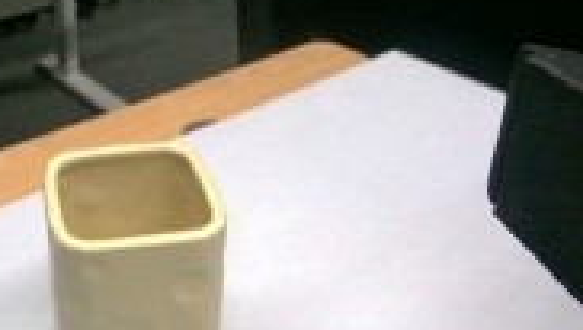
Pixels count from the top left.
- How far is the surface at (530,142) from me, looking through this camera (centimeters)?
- 10.7 cm
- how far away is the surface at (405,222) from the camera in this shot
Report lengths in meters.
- 0.523 m
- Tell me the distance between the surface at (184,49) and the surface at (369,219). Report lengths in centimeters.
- 188.2 cm
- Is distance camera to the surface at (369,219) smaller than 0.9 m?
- Yes
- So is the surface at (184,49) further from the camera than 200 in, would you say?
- No
